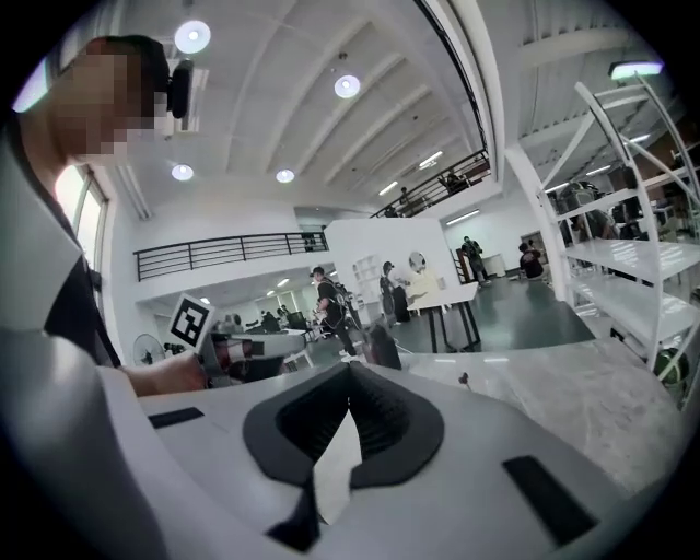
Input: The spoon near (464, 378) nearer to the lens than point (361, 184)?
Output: Yep.
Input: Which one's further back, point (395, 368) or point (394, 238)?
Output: Point (394, 238).
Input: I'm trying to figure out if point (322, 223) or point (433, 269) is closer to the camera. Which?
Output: Point (433, 269).
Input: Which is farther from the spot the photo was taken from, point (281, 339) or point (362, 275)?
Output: Point (362, 275).
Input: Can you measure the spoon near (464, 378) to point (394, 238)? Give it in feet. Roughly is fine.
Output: 14 feet.
